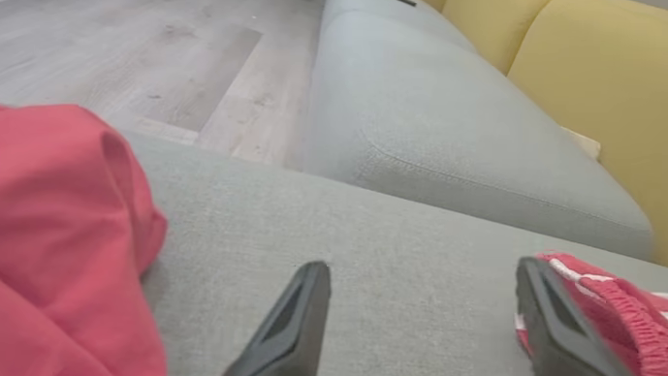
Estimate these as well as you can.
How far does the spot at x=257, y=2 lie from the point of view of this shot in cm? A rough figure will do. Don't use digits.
two hundred eighty-eight centimetres

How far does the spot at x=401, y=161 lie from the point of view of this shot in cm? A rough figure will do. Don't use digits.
sixty-three centimetres

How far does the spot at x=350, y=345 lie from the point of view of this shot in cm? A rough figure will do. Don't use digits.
twenty-five centimetres

